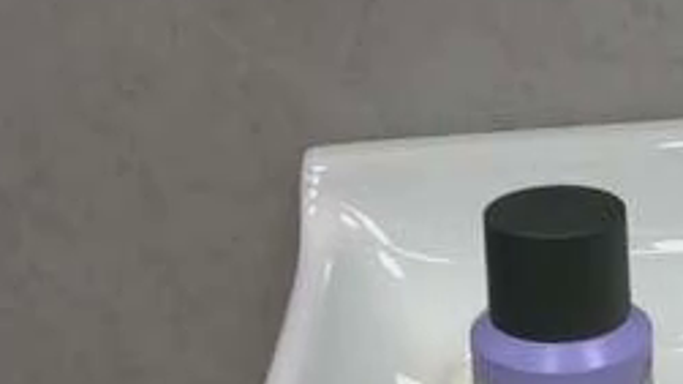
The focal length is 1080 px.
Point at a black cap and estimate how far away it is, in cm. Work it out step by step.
Position in the image: (553, 238)
Opposite edges: (488, 266), (627, 260)
Size in the image = √((627 − 488)² + (266 − 260)²) = 139 px
Physical size ≈ 3.1 cm
Distance from the camera = focal length × physical size / size in the image = 1080 × 3.1 / 139 = 24.1 cm
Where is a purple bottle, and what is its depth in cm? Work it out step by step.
Position in the image: (561, 339)
Opposite edges: (474, 356), (651, 356)
Size in the image = 651 − 474 = 177 px
Physical size ≈ 4.1 cm
Distance from the camera = focal length × physical size / size in the image = 1080 × 4.1 / 177 = 25.0 cm
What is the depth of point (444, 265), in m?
0.45
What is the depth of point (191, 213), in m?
0.49
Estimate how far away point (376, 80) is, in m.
0.47
